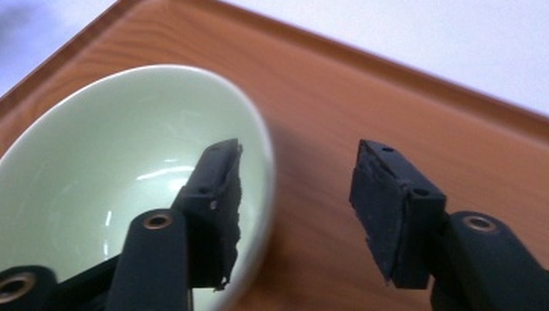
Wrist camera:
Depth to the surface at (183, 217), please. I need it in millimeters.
I'd estimate 70 millimeters.

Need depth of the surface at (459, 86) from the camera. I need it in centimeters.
Close to 17.8 centimeters.

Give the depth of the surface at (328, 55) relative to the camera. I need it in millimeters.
The camera is 214 millimeters from the surface at (328, 55).

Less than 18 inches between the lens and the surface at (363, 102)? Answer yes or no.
Yes

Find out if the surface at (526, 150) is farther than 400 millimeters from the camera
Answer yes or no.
No

